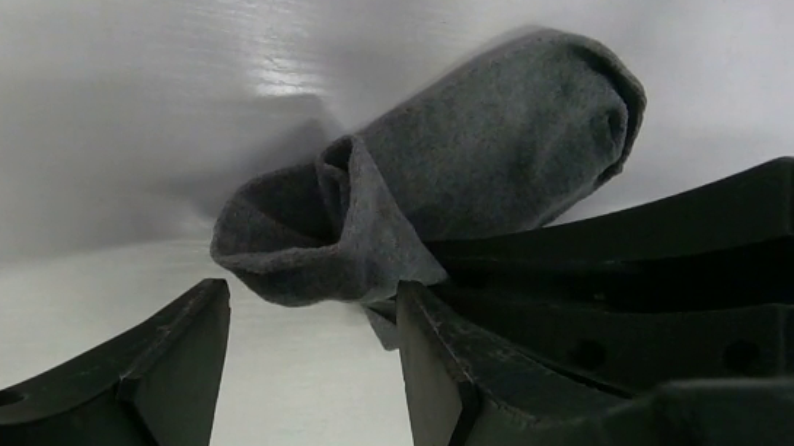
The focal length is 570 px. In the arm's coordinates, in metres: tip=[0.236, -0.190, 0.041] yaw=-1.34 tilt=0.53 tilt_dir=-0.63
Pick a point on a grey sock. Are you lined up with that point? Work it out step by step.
Grey sock: at (519, 133)
Spot straight below the gripper: (311, 290)
Offset right in the image: about 0.084 m
Offset up in the image: about 0.020 m
Image right, in the arm's axes = (cos(yaw), sin(yaw)) = (cos(-1.34), sin(-1.34)) = (0.229, -0.973)
Image up, in the arm's axes = (-sin(yaw), cos(yaw)) = (0.973, 0.229)
Move = offset right * image right + offset up * image up = 0.084 * (0.229, -0.973) + 0.020 * (0.973, 0.229) = (0.039, -0.077) m
Goal = tip + move = (0.236, -0.190) + (0.039, -0.077) = (0.275, -0.267) m
Distance to move = sqrt(0.039^2 + (-0.077)^2) = 0.086 m
Lined up (within 0.02 m)? 0.086 >= 0.02, so no
